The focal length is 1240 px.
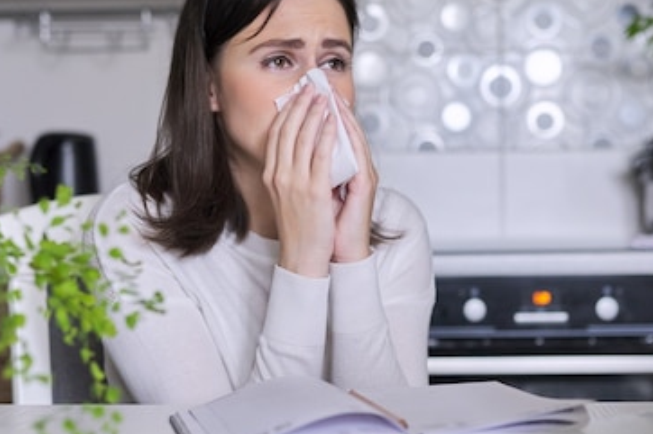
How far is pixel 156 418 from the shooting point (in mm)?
1073

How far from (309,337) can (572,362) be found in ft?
2.98

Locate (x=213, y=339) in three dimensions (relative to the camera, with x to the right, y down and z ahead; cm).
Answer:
(-15, 16, 162)

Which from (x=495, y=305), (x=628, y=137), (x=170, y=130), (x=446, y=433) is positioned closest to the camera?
(x=446, y=433)

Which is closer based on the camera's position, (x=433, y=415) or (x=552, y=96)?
(x=433, y=415)

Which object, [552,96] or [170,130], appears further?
[552,96]

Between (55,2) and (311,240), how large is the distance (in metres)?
1.49

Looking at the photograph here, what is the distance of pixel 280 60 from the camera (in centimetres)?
166

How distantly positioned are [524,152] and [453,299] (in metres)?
0.65

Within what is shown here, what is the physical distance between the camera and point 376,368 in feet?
4.87

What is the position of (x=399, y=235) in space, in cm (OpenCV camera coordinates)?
(10, 3, 172)

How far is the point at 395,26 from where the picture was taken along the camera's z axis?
2.77m

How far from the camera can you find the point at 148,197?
67.0 inches

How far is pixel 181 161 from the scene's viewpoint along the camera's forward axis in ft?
5.72

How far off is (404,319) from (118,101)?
53.2 inches

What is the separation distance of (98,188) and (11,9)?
0.45 metres

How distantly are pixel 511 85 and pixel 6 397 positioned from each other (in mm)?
1297

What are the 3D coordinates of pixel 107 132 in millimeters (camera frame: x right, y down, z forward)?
(-493, -191, 2785)

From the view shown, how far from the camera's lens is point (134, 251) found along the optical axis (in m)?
1.60

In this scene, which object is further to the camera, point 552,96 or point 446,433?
point 552,96

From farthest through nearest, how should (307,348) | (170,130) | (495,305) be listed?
(495,305), (170,130), (307,348)

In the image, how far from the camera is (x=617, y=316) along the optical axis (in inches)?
87.1

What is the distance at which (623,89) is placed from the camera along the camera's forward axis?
9.02 ft
